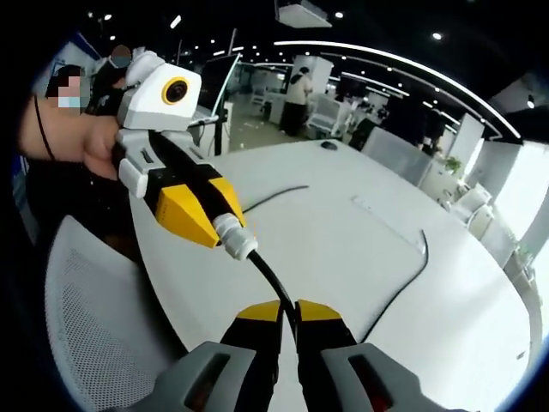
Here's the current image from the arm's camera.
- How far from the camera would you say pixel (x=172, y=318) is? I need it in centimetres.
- 20.8 centimetres
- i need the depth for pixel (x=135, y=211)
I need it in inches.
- 13.5 inches
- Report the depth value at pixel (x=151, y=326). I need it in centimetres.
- 18.8 centimetres
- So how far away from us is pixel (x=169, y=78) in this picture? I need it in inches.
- 3.9 inches
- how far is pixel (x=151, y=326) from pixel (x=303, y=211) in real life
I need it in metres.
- 0.427 metres
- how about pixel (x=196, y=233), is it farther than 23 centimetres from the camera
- nope
